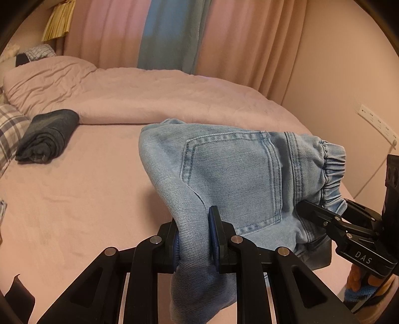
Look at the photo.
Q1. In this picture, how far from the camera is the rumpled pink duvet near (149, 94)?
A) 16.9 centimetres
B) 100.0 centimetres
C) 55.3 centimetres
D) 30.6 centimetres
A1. C)

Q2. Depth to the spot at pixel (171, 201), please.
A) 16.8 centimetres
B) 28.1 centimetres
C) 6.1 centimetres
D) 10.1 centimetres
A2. D)

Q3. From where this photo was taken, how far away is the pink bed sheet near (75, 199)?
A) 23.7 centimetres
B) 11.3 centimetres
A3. A)

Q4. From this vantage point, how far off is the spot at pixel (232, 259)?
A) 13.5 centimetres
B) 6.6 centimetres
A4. B)

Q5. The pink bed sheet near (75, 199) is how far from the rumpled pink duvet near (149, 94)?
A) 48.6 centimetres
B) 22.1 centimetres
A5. A)

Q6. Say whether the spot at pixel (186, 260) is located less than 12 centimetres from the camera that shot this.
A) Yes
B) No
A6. A)

